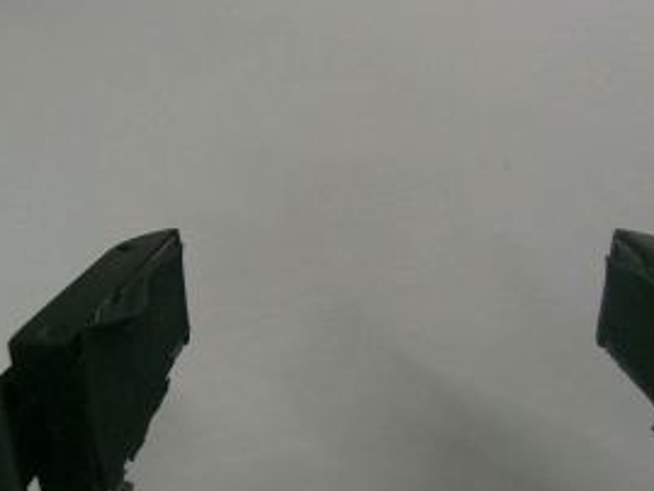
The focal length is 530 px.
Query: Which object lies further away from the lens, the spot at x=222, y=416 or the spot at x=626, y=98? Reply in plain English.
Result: The spot at x=626, y=98 is deeper.
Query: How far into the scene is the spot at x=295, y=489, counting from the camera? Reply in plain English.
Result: It's about 116 millimetres away.
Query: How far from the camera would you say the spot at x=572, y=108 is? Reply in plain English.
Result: Somewhere near 188 millimetres.
